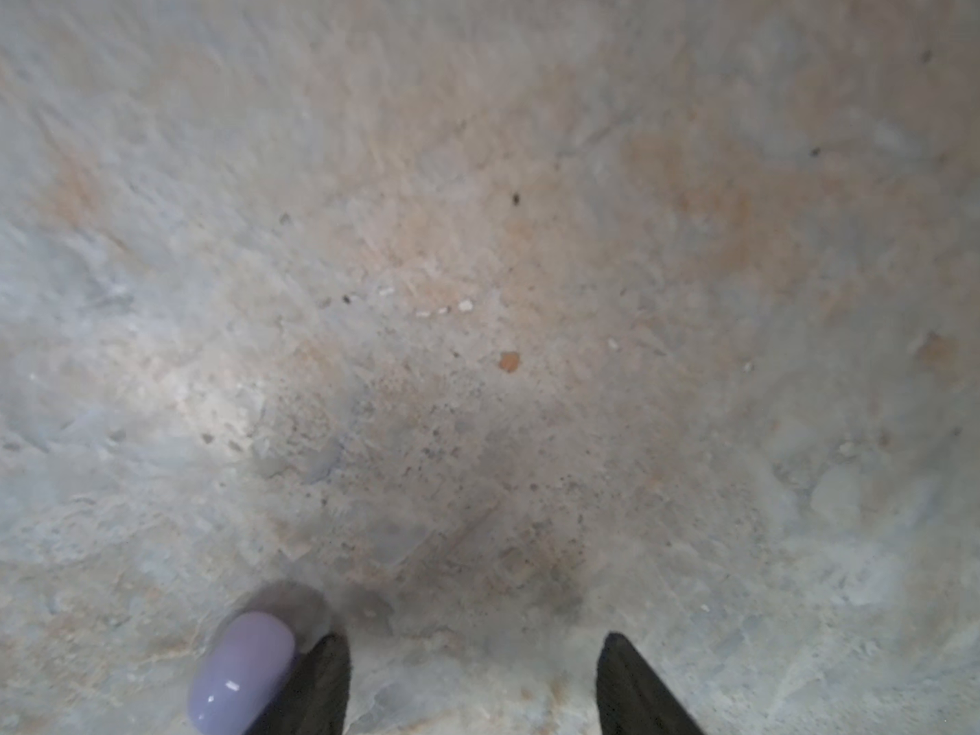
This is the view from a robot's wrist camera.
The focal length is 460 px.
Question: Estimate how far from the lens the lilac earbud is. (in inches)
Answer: around 3.3 in

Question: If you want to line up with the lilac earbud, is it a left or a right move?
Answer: left

